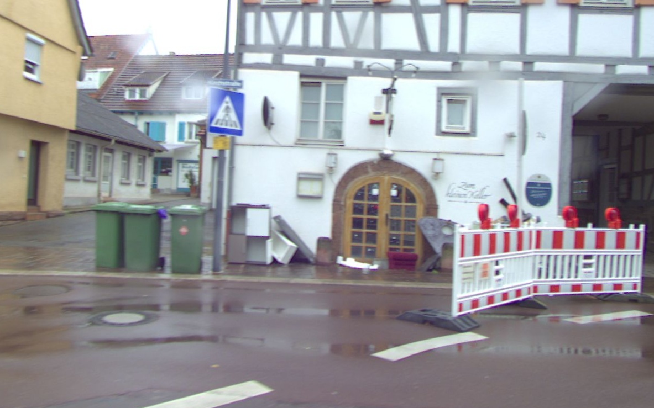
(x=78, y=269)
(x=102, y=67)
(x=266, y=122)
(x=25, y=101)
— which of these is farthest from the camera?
(x=102, y=67)

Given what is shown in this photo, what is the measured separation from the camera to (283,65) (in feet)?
36.9

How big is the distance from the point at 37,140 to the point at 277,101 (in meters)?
9.96

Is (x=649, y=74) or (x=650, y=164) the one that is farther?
(x=650, y=164)

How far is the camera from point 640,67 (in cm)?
1117

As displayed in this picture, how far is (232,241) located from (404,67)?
480cm

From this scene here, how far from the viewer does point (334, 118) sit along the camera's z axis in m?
11.4

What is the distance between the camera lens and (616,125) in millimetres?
17077

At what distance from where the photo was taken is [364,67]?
11.2m

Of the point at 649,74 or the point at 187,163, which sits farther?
the point at 187,163

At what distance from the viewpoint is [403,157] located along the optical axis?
11170 mm

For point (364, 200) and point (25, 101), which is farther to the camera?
point (25, 101)

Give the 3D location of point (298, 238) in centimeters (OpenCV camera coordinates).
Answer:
(-60, 67, 1119)

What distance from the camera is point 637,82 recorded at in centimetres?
1140

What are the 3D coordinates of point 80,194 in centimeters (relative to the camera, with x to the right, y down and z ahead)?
(-1015, -35, 2161)

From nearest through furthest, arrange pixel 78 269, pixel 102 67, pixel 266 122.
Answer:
pixel 78 269, pixel 266 122, pixel 102 67

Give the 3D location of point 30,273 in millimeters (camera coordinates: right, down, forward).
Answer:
(-4513, 1035, 7945)

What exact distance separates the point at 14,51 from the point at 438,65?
11.8 m

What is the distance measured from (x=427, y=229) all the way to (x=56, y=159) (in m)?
12.8

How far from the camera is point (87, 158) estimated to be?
22334mm

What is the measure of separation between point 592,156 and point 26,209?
18.2 m

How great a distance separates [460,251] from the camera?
6.35 metres

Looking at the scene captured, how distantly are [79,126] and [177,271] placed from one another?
14086mm
